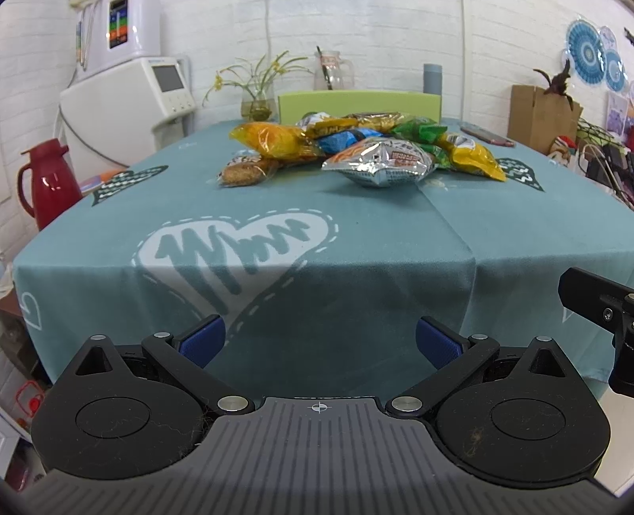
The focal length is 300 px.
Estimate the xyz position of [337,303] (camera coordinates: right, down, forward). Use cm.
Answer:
(0.9, 3.6, 19.0)

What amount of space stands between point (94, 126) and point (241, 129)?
30.26 inches

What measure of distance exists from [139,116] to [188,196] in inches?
25.24

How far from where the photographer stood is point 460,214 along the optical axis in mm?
243

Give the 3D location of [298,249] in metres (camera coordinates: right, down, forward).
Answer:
(-0.017, 0.001, 0.200)

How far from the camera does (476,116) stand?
90.3 cm

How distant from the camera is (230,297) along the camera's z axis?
7.61 inches

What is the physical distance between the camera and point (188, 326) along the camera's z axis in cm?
20.1

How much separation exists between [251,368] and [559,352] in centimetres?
20.2

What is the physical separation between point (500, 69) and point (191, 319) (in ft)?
3.91

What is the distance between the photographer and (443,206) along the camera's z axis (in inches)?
10.12

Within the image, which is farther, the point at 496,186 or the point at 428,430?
the point at 496,186

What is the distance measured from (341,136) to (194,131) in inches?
33.23

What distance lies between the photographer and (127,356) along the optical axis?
0.07 m

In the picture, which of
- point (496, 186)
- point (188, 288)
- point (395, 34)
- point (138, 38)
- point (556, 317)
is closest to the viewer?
point (188, 288)

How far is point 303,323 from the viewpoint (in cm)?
19.6

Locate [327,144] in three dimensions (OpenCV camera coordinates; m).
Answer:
(0.004, -0.123, 0.336)

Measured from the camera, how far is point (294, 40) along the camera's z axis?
791 mm

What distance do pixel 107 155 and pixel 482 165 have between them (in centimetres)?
101.4

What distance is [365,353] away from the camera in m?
0.20

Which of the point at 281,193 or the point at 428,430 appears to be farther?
the point at 281,193

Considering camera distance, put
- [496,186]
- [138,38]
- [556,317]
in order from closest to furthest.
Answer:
1. [556,317]
2. [496,186]
3. [138,38]

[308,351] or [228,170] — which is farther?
[228,170]
